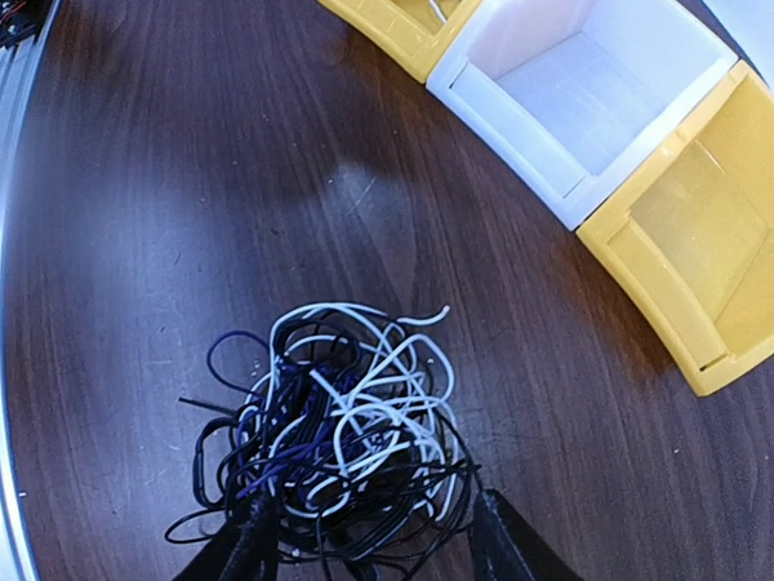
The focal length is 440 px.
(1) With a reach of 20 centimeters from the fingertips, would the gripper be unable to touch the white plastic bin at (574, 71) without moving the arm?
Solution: Yes
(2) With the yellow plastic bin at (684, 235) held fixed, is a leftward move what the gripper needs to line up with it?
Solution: No
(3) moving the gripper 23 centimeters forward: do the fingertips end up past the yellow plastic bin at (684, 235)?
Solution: Yes
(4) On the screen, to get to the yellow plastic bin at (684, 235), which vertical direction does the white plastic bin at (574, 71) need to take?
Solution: Down
